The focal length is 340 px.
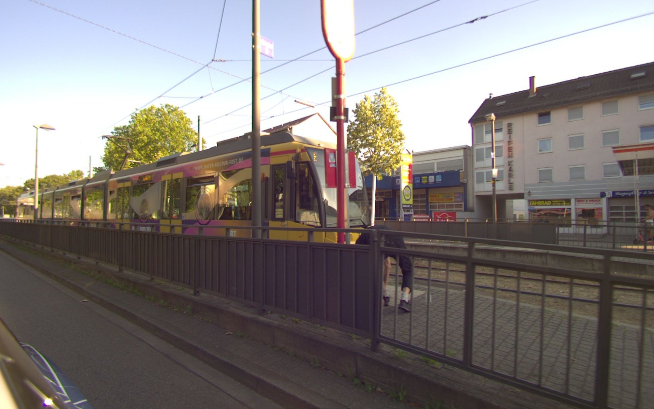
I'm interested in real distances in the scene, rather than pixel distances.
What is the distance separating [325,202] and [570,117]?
3337cm

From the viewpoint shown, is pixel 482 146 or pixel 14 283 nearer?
pixel 14 283

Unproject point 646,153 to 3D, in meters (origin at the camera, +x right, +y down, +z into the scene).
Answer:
(17.09, -2.56, 17.89)

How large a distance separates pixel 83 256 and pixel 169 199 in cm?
344

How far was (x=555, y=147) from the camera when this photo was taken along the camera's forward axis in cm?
3223

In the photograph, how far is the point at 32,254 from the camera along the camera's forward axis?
36.8ft

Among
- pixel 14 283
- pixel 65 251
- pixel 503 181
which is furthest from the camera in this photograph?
pixel 503 181

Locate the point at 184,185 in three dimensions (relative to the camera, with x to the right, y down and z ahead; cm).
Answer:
(-417, -54, 1033)

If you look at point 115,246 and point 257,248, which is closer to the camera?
point 115,246

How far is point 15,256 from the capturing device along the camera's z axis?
11023 mm

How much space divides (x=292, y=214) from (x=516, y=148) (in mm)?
34268

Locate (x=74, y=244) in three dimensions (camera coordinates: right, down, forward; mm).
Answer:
(-6096, 989, 8384)

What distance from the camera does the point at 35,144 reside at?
42.6ft

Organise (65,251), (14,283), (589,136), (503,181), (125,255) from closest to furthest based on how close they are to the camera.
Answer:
(125,255)
(14,283)
(65,251)
(589,136)
(503,181)

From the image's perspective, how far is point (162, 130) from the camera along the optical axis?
44.8 meters

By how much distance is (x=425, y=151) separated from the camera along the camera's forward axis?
39.9 meters

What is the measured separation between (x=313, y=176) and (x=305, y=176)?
1730 mm

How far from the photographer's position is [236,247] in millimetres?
8262

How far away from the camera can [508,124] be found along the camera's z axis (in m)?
34.9

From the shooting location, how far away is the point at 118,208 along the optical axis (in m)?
14.2

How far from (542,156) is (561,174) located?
236 cm

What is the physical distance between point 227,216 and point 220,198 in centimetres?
123

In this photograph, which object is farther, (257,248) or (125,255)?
(257,248)
